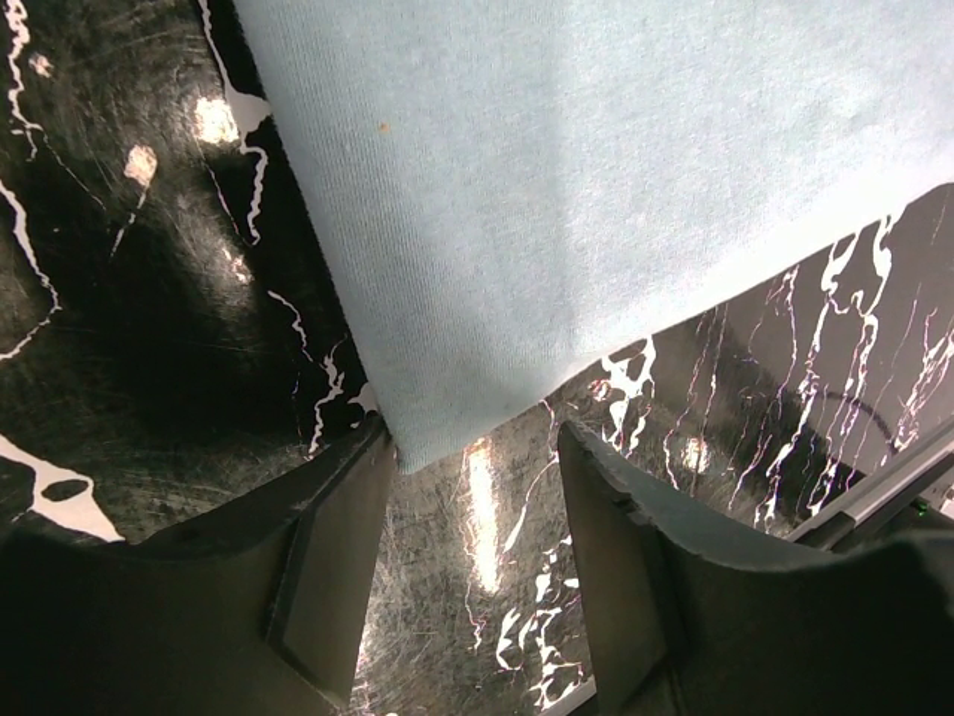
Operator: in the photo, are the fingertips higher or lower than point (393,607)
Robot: higher
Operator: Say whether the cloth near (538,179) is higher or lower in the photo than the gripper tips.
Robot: higher
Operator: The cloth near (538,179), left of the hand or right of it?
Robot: right
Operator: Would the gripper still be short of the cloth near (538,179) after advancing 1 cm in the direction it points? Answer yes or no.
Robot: yes
